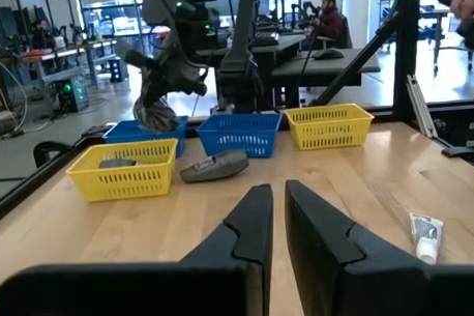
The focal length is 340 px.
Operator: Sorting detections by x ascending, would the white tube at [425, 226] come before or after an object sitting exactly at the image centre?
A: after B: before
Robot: A: after
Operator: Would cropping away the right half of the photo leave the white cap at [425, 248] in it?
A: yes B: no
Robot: B: no
